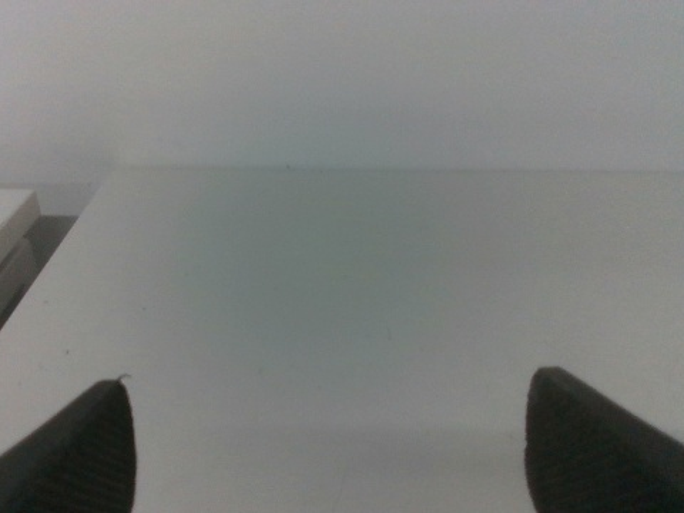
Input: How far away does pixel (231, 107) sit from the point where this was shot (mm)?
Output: 589 millimetres
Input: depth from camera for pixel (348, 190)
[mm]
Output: 591 millimetres
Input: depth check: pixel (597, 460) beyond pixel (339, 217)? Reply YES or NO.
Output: NO
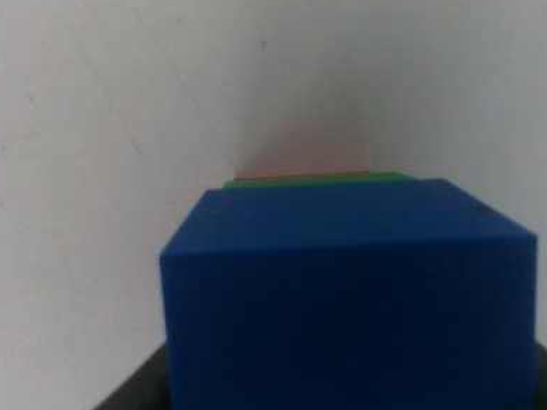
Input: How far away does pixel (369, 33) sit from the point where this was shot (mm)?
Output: 226 millimetres
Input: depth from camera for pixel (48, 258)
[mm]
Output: 228 millimetres
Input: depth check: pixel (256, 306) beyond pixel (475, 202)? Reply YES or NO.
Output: NO
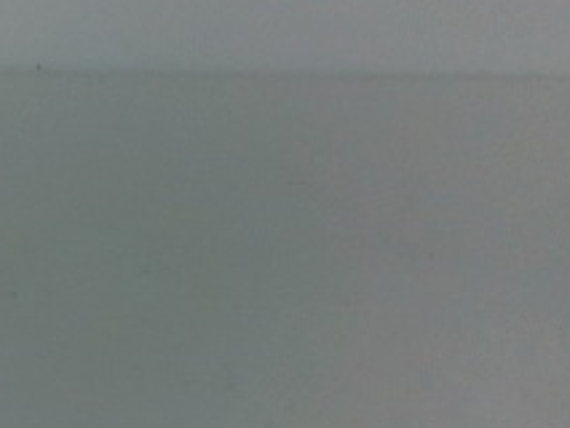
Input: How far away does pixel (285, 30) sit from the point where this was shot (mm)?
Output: 617 millimetres
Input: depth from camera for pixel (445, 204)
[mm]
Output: 527 millimetres
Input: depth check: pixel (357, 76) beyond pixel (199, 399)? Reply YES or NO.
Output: YES
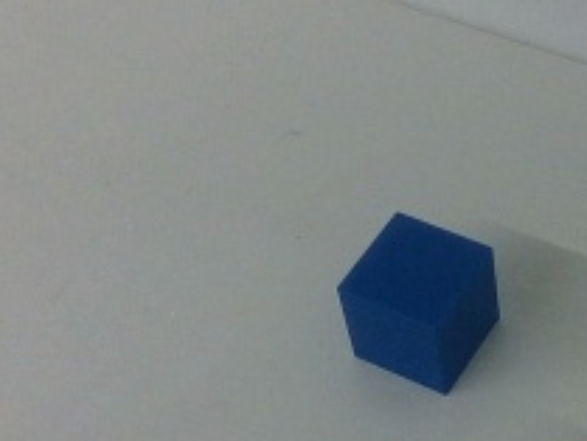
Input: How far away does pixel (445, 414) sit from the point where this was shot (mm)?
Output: 548 millimetres
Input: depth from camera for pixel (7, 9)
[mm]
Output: 783 millimetres
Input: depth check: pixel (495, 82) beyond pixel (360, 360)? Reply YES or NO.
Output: YES
